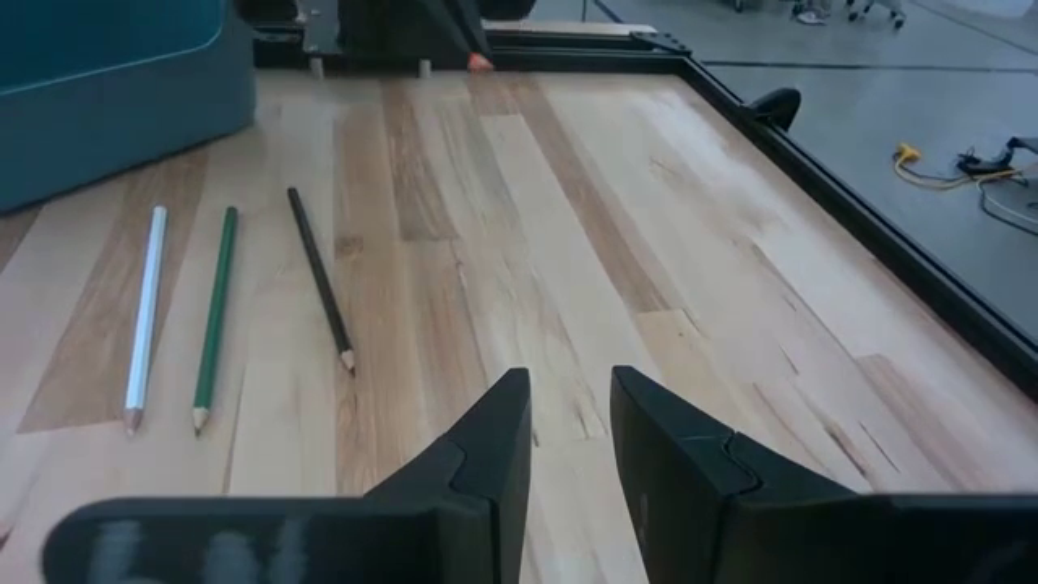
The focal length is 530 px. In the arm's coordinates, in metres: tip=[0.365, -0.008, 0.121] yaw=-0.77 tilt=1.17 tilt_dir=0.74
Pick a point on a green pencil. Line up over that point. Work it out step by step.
Green pencil: at (214, 330)
Going straight down, the gripper lands: below the picture
Offset right in the picture ≈ -0.157 m
Offset up in the picture ≈ 0.123 m
Picture right, in the arm's axes = (cos(yaw), sin(yaw)) = (cos(-0.77), sin(-0.77)) = (0.718, -0.696)
Picture up, in the arm's axes = (-sin(yaw), cos(yaw)) = (0.696, 0.718)
Move = offset right × picture right + offset up × picture up = -0.157 × (0.718, -0.696) + 0.123 × (0.696, 0.718) = (-0.027, 0.198) m
New position = tip + move = (0.365, -0.008) + (-0.027, 0.198) = (0.338, 0.190) m
Length of the move = √((-0.027)² + 0.198²) = 0.200 m
Lined up before the move (within 0.02 m)? 0.200 ≥ 0.02, so no
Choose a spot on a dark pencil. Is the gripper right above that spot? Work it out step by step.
Dark pencil: at (333, 315)
Going straight down, the gripper lands: below the picture
Offset right in the picture ≈ -0.098 m
Offset up in the picture ≈ 0.140 m
Picture right, in the arm's axes = (cos(yaw), sin(yaw)) = (cos(-0.77), sin(-0.77)) = (0.718, -0.696)
Picture up, in the arm's axes = (-sin(yaw), cos(yaw)) = (0.696, 0.718)
Move = offset right × picture right + offset up × picture up = -0.098 × (0.718, -0.696) + 0.140 × (0.696, 0.718) = (0.027, 0.169) m
New position = tip + move = (0.365, -0.008) + (0.027, 0.169) = (0.392, 0.161) m
Length of the move = √(0.027² + 0.169²) = 0.171 m
Lined up (within 0.02 m)? 0.171 ≥ 0.02, so no
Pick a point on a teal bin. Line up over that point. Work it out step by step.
Teal bin: at (127, 83)
Going straight down, the gripper lands: below the picture
Offset right in the picture ≈ -0.255 m
Offset up in the picture ≈ 0.266 m
Picture right, in the arm's axes = (cos(yaw), sin(yaw)) = (cos(-0.77), sin(-0.77)) = (0.718, -0.696)
Picture up, in the arm's axes = (-sin(yaw), cos(yaw)) = (0.696, 0.718)
Move = offset right × picture right + offset up × picture up = -0.255 × (0.718, -0.696) + 0.266 × (0.696, 0.718) = (0.002, 0.368) m
New position = tip + move = (0.365, -0.008) + (0.002, 0.368) = (0.367, 0.360) m
Length of the move = √(0.002² + 0.368²) = 0.368 m
Lined up before the move (within 0.02 m)? 0.368 ≥ 0.02, so no
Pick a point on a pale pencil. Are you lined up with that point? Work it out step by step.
Pale pencil: at (153, 260)
Going straight down, the gripper lands: below the picture
Offset right in the picture ≈ -0.212 m
Offset up in the picture ≈ 0.171 m
Picture right, in the arm's axes = (cos(yaw), sin(yaw)) = (cos(-0.77), sin(-0.77)) = (0.718, -0.696)
Picture up, in the arm's axes = (-sin(yaw), cos(yaw)) = (0.696, 0.718)
Move = offset right × picture right + offset up × picture up = -0.212 × (0.718, -0.696) + 0.171 × (0.696, 0.718) = (-0.033, 0.270) m
New position = tip + move = (0.365, -0.008) + (-0.033, 0.270) = (0.332, 0.262) m
Length of the move = √((-0.033)² + 0.270²) = 0.272 m
Lined up (within 0.02 m)? 0.272 ≥ 0.02, so no
